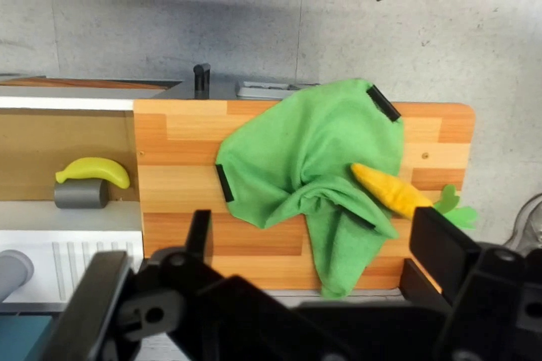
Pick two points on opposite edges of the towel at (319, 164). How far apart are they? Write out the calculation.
Actual size ≈ 19.2 cm
Endpoints: (262, 113), (398, 235)
Apparent size = √((398 - 262)² + (235 - 113)²) = 183 px
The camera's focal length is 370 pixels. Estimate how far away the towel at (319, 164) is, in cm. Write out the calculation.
Distance = focal length · actual size / apparent size = 370 · 19.2 / 183 = 38.8 cm
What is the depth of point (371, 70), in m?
0.900
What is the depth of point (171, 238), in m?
0.458
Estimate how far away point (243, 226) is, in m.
0.453
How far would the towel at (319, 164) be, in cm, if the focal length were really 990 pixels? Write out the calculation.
Distance = focal length · actual size / apparent size = 990 · 19.2 / 183 = 103.9 cm
